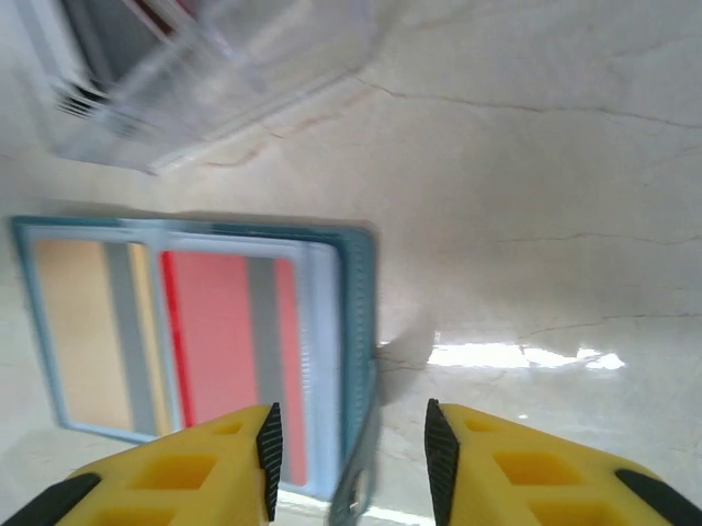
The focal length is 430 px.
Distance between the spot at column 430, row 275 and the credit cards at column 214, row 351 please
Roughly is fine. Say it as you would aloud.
Nine centimetres
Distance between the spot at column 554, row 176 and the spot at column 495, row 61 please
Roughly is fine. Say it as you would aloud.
Three centimetres
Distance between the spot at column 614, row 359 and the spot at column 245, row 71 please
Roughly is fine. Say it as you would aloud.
Fourteen centimetres
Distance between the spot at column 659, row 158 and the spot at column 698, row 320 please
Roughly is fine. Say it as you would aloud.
Four centimetres
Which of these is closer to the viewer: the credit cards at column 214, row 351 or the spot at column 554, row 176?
The spot at column 554, row 176
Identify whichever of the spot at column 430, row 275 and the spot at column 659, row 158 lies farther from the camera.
The spot at column 430, row 275
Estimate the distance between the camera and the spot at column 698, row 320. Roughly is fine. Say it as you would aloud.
Eleven centimetres
